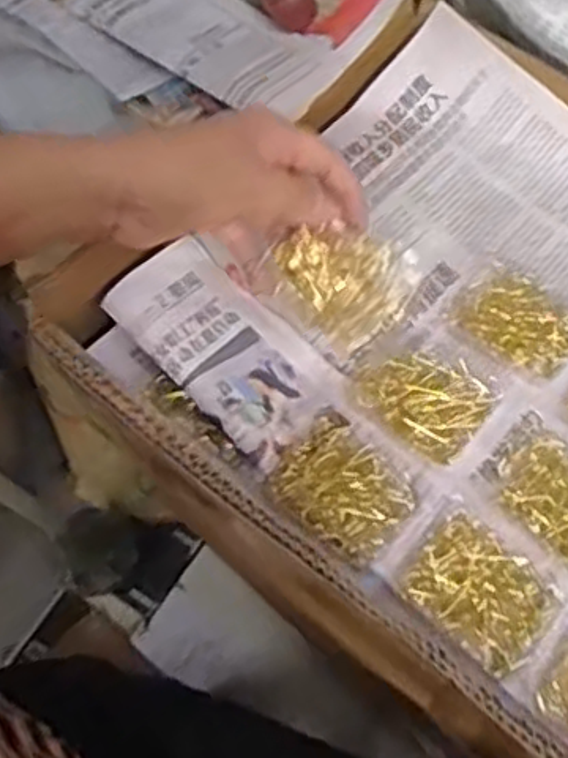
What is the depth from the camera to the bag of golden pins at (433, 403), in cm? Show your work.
Opposite edges: (368, 355), (473, 438)
Actual size parallel to the image plane: about 7.3 cm
Size in the image = sqrt((473 - 368)^2 + (438 - 355)^2) = 134 px
Focal length: about 880 px
Depth = focal length * actual size / size in the image = 880 * 7.3 / 134 = 47.9 cm
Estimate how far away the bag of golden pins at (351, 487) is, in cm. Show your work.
Opposite edges: (290, 442), (392, 539)
Actual size parallel to the image plane: about 7.1 cm
Size in the image = sqrt((392 - 290)^2 + (539 - 442)^2) = 141 px
Depth = focal length * actual size / size in the image = 880 * 7.1 / 141 = 44.3 cm
